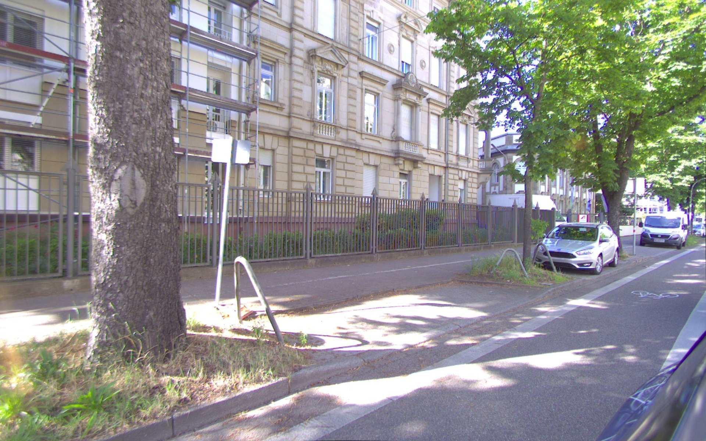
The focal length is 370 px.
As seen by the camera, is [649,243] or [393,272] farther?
[649,243]

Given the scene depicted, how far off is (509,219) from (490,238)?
2131mm

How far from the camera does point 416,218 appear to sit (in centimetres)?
1480

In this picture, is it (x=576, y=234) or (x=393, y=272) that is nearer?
(x=393, y=272)

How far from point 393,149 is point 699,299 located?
15.2 metres

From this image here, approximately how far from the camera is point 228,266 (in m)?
8.15

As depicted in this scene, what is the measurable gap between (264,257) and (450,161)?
18.5 meters

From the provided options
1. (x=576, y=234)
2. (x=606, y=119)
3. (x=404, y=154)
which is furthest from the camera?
(x=404, y=154)

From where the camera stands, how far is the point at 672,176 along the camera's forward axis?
1077 inches

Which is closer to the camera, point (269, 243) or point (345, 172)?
point (269, 243)

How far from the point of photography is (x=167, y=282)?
7.04m

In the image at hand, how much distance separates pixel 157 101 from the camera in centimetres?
313

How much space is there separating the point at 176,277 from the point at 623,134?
57.6ft

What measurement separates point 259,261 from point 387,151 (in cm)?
1296

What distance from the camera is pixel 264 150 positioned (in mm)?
15636

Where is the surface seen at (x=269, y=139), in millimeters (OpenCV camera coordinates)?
(-3344, -3131, 15487)

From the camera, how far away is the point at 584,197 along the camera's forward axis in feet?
147

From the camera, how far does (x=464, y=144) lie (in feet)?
85.4

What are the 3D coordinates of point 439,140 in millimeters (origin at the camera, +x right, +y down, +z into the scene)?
(6040, -4789, 24139)

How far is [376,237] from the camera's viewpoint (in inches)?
465

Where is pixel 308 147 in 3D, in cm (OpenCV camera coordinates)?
(-181, -302, 1674)

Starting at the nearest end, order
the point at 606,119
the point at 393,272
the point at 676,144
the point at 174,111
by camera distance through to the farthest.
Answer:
the point at 174,111, the point at 393,272, the point at 606,119, the point at 676,144

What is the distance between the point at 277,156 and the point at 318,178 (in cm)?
268
